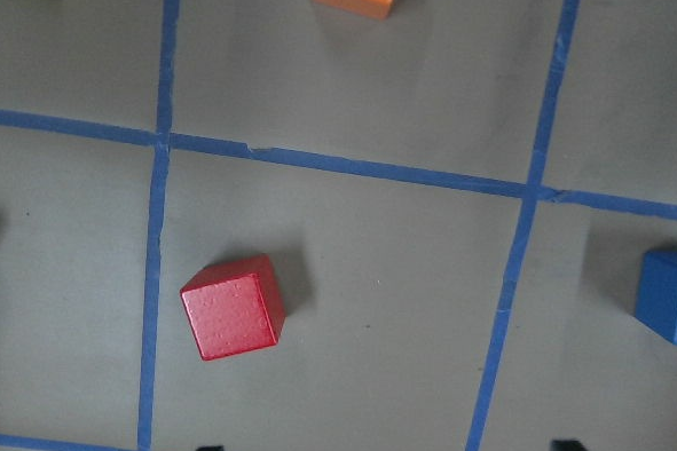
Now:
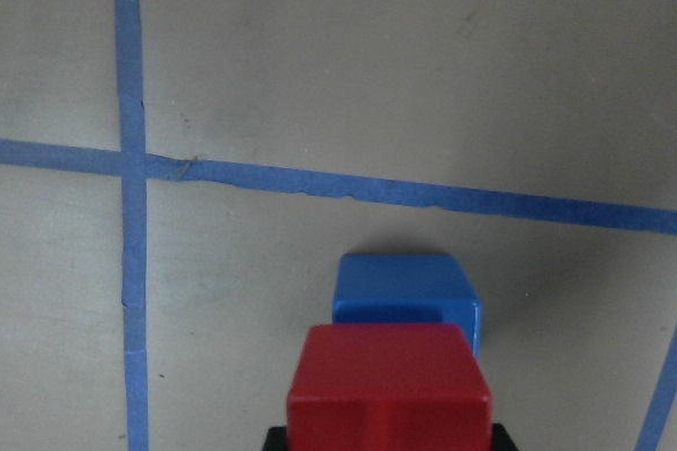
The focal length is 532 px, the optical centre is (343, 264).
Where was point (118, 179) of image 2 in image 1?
[520, 201]
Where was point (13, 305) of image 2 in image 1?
[431, 278]
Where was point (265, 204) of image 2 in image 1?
[605, 218]
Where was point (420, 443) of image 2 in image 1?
out of view
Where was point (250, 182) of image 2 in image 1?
[599, 205]
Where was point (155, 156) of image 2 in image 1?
[545, 187]
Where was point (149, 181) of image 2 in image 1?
[538, 202]
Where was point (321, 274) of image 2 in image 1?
[631, 262]
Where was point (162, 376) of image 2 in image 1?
[517, 326]
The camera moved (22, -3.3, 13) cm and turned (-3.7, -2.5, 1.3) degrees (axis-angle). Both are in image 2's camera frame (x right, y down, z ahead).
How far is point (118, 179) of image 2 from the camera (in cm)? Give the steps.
In image 1: (520, 201)
Lens distortion: small
Without the rotation = (520, 201) rotated by (3.7, 2.5, -1.3) degrees = (546, 160)
Parallax in x = 546 - 118 = 428 px
Pixels from centre = 546 - 343 = 203 px
Depth = (focal length * move right - pixels from centre * move ahead) / parallax = (532 * 22 - 203 * 13) / 428 = (11704 - 2639) / 428 = 9065 / 428 = 21.2 cm
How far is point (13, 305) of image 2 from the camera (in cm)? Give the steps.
In image 1: (431, 278)
Lens distortion: small
Without the rotation = (431, 278) rotated by (3.7, 2.5, -1.3) degrees = (455, 241)
Parallax in x = 455 - 13 = 442 px
Pixels from centre = 455 - 343 = 112 px
Depth = (focal length * move right - pixels from centre * move ahead) / parallax = (532 * 22 - 112 * 13) / 442 = (11704 - 1456) / 442 = 10248 / 442 = 23.2 cm
